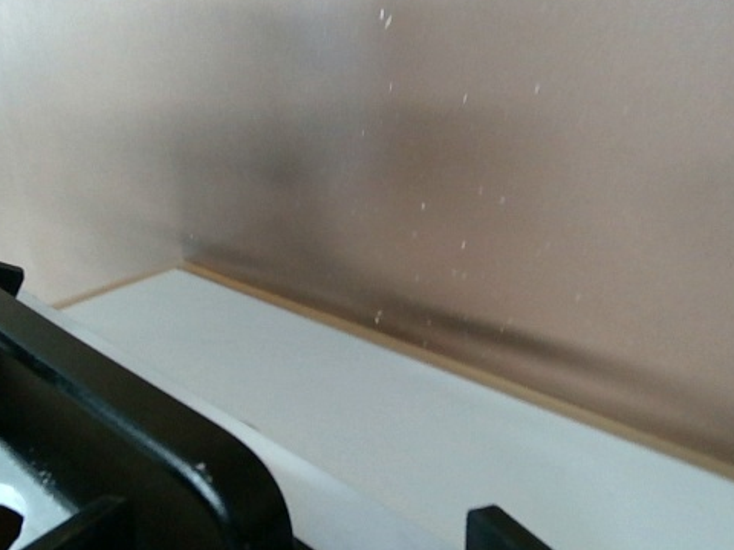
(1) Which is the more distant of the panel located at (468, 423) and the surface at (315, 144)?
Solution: The surface at (315, 144).
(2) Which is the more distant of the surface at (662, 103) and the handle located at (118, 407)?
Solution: The surface at (662, 103).
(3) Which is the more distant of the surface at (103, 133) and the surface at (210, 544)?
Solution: The surface at (103, 133).
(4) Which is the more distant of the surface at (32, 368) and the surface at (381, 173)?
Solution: The surface at (381, 173).
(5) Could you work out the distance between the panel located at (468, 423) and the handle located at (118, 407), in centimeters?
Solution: ~17.0 cm.
